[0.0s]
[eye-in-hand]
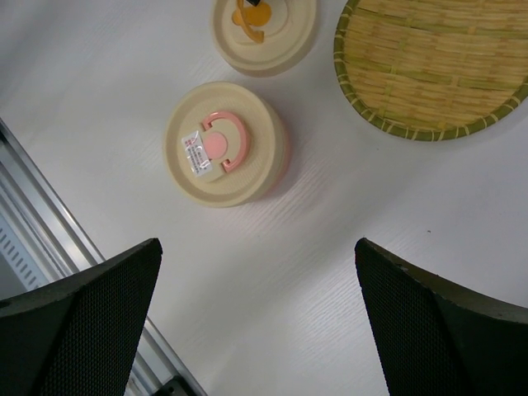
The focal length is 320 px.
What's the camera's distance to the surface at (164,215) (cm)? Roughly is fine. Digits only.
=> 39
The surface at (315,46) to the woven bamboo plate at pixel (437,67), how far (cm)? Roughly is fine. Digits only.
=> 12
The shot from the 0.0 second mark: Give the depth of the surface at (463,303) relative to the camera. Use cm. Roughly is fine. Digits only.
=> 8
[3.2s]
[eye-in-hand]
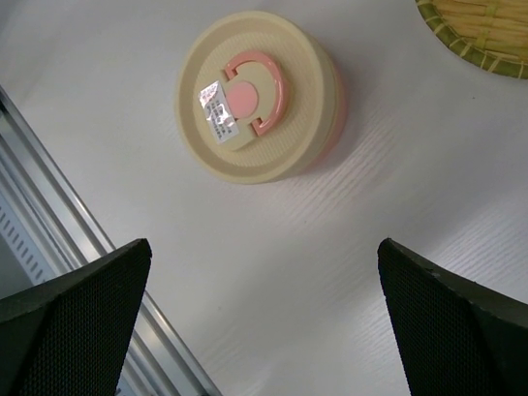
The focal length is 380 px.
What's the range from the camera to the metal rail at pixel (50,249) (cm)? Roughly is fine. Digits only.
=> 44
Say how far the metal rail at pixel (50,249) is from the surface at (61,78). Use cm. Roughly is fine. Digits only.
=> 19
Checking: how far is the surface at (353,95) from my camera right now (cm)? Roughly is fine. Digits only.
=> 29
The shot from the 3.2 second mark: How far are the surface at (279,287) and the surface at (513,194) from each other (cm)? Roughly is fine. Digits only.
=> 19
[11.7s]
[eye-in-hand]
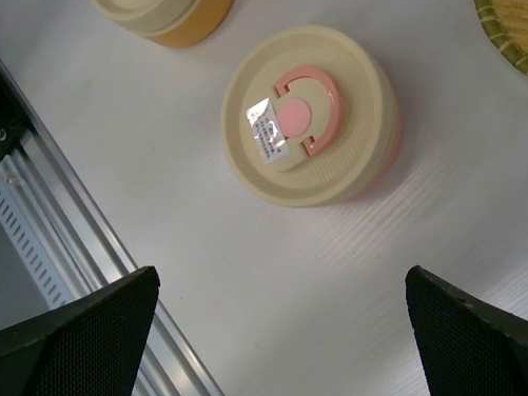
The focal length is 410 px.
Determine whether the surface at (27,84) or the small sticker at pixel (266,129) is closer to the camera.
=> small sticker at pixel (266,129)
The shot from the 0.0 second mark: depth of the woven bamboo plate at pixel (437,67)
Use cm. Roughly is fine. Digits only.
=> 30
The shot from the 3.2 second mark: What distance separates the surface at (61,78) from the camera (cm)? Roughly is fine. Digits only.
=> 42
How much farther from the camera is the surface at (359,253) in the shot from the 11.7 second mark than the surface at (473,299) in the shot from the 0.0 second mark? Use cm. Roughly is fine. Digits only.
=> 23
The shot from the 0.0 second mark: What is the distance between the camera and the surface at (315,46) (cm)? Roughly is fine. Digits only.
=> 33
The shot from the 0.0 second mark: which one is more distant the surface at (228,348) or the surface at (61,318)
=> surface at (228,348)
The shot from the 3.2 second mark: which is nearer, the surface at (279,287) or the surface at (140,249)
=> surface at (140,249)
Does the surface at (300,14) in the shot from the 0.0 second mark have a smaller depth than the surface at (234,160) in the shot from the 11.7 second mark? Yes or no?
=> no
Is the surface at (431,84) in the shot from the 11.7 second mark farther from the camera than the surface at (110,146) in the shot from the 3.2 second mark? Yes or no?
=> no
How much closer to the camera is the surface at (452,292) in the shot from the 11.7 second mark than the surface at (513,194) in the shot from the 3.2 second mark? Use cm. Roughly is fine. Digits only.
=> 14
